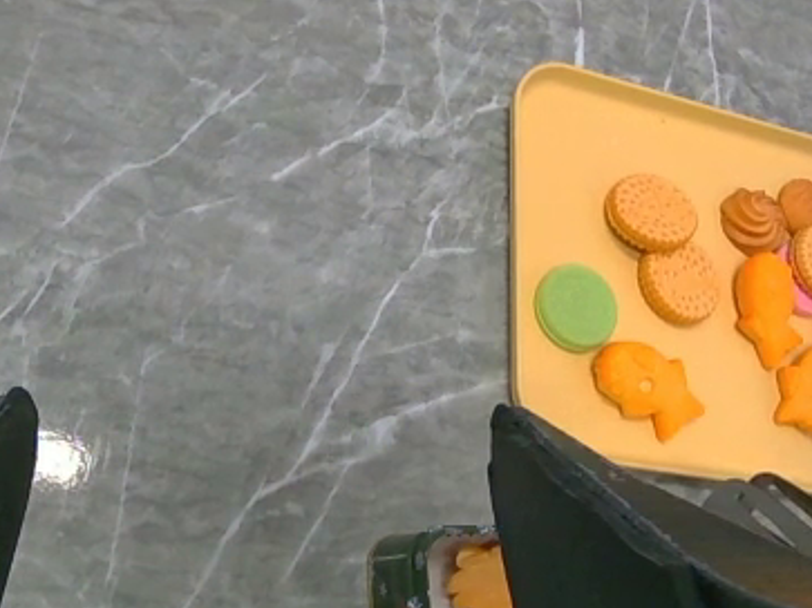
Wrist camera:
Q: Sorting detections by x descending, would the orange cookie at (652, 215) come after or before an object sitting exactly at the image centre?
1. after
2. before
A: 2. before
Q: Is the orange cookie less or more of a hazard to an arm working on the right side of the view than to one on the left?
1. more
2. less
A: 1. more
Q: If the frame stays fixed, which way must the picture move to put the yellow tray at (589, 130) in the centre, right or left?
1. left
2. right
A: 1. left
